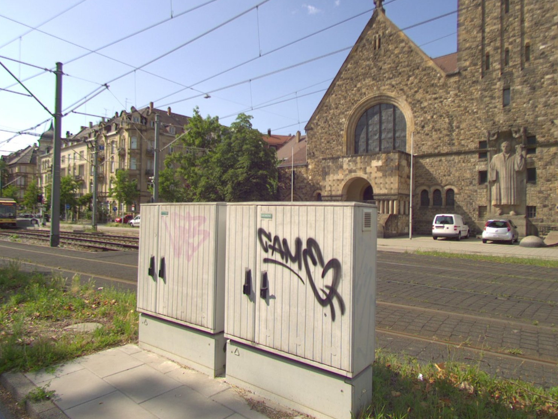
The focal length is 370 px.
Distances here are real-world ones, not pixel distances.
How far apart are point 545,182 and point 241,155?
25998 millimetres

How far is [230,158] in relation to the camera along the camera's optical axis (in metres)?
40.2

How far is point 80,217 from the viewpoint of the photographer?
6513 centimetres

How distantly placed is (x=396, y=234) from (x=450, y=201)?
5.95 meters

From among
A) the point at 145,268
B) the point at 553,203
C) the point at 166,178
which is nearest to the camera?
the point at 145,268

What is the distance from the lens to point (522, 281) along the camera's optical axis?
8692 millimetres

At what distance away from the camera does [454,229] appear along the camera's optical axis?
26103mm

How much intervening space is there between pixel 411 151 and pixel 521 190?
8.83m

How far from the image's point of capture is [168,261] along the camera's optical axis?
1075 centimetres

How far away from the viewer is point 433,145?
32.2 m

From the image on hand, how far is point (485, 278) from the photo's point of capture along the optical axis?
889 cm

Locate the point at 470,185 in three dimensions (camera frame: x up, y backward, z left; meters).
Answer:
(1.90, -30.37, -15.23)

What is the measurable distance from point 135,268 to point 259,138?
3057 centimetres

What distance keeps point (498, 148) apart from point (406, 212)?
27.0ft

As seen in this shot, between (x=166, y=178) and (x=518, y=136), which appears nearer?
(x=518, y=136)

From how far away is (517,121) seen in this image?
28373 mm

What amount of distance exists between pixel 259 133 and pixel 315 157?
639 centimetres

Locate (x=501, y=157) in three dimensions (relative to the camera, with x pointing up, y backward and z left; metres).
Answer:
(3.78, -28.60, -16.62)

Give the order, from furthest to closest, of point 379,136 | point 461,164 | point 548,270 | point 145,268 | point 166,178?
point 166,178
point 379,136
point 461,164
point 548,270
point 145,268

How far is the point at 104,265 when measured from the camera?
9946mm

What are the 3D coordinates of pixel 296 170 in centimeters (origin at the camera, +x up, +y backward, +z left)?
(419, -4164, -194)

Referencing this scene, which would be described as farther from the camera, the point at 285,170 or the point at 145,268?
the point at 285,170

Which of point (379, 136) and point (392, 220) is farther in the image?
point (379, 136)
